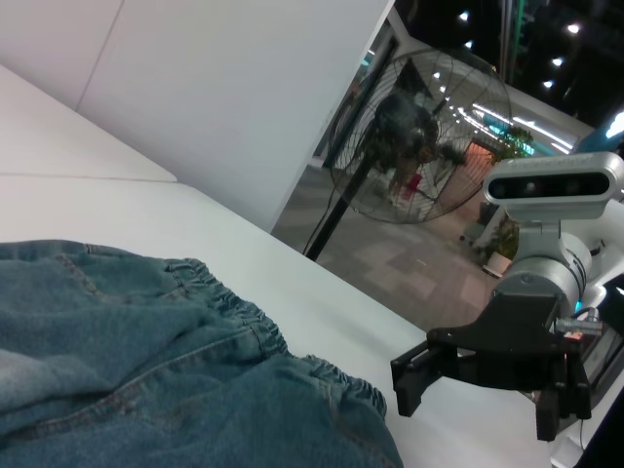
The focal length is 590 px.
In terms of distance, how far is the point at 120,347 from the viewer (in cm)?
35.0

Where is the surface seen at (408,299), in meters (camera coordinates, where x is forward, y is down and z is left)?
(2.821, 0.296, -0.486)

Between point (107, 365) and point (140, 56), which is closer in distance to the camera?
point (107, 365)

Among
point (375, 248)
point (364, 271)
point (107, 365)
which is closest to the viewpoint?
point (107, 365)

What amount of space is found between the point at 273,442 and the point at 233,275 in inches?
11.53

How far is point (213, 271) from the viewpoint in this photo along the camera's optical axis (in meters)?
0.599

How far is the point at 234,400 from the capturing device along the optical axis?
35.8 centimetres

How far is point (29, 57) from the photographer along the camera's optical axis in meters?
0.989

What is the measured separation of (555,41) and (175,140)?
12.501 ft

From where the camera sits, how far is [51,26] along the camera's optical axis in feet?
3.204

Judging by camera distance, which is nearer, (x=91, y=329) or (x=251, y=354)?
(x=91, y=329)

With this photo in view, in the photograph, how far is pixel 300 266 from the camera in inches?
30.44

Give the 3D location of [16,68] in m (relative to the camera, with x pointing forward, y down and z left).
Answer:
(0.996, -0.281, 0.480)

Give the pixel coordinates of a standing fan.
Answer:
[419,136]

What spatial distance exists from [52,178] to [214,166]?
320 mm

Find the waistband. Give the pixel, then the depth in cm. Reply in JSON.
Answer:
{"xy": [245, 316], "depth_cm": 45.6}

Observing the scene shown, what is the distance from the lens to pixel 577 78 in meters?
4.041

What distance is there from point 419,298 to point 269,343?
2563mm

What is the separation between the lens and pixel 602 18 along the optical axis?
12.915 feet
